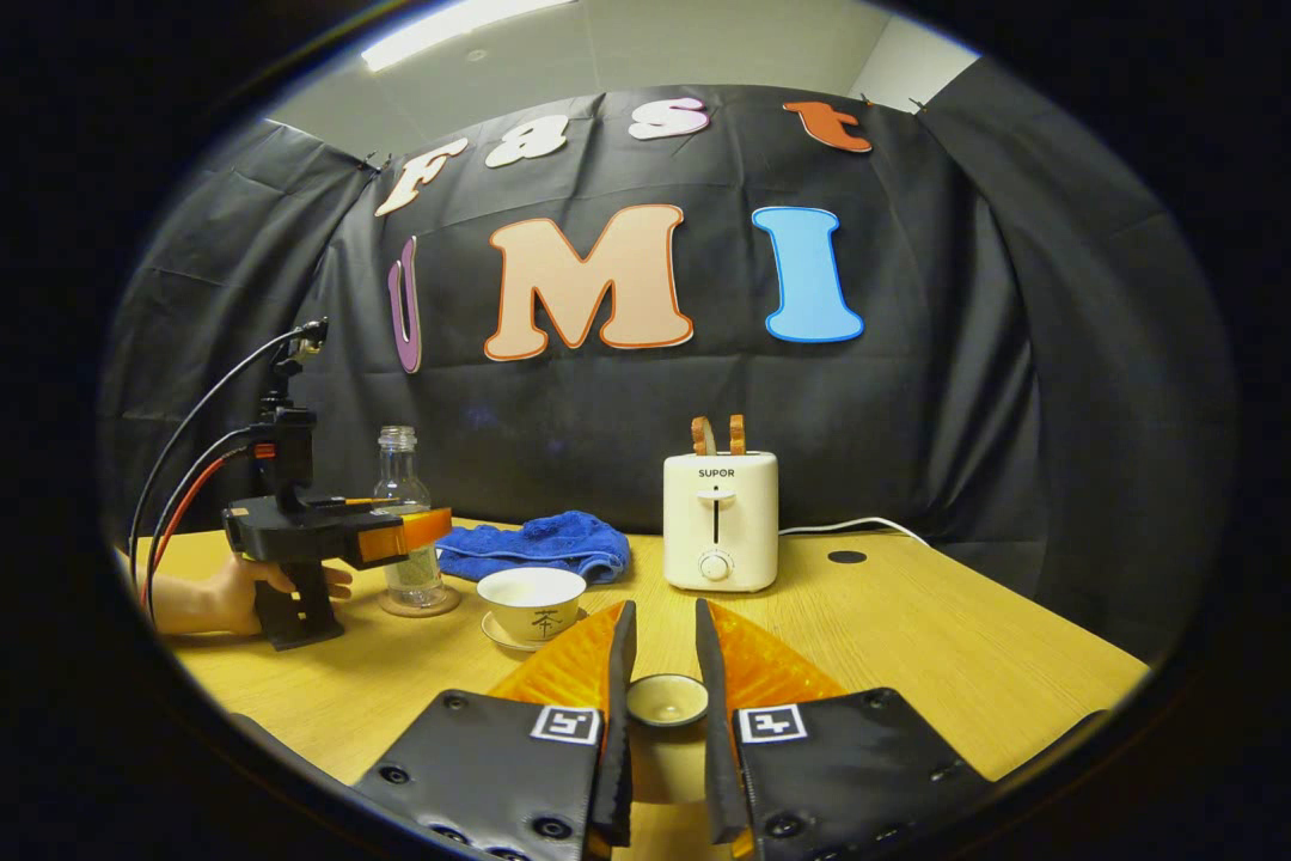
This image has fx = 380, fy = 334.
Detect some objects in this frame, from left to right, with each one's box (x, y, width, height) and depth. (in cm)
clear glass bottle: [372, 426, 75, 181], 29.2 cm
colorful letter sign: [387, 236, 35, 138], 62.3 cm
blue towel: [436, 511, 193, 74], 45.4 cm
colorful letter sign: [484, 204, 209, 157], 59.6 cm
white toaster: [662, 452, 116, 140], 38.4 cm
colorful letter sign: [752, 207, 112, 135], 56.4 cm

